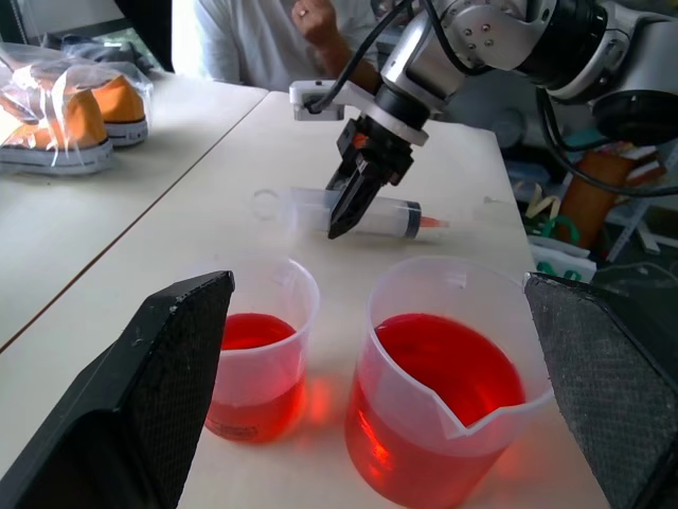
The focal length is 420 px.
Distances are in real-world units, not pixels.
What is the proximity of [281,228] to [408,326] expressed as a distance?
0.20 metres

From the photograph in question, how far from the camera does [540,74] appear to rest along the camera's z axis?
300 mm

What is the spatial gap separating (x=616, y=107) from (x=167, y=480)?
352 millimetres

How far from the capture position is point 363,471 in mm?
226

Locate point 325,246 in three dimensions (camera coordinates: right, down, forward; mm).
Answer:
(-9, -11, 392)

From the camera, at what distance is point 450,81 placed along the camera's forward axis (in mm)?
318

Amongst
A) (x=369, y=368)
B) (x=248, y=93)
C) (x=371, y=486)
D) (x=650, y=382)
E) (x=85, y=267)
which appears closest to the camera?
(x=650, y=382)

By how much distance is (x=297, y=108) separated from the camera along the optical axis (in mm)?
334

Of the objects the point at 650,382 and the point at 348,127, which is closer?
the point at 650,382

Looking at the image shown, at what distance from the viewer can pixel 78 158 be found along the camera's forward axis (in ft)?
1.36

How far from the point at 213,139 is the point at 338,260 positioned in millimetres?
278

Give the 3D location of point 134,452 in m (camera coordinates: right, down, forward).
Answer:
(-0.029, 0.028, 0.059)

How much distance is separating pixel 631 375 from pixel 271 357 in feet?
0.52

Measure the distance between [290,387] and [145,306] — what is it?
0.535ft

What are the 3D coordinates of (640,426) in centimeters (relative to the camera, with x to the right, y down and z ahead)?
(4.5, 2.5, 6.1)

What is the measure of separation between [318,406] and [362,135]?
0.704ft

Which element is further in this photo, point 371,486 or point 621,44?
point 621,44

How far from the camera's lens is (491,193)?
52.7 centimetres

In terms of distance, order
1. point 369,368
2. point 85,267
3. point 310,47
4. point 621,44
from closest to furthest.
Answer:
point 369,368, point 621,44, point 85,267, point 310,47

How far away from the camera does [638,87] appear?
0.28 meters

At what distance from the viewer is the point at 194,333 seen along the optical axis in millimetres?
78

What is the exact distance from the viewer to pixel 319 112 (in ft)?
1.12
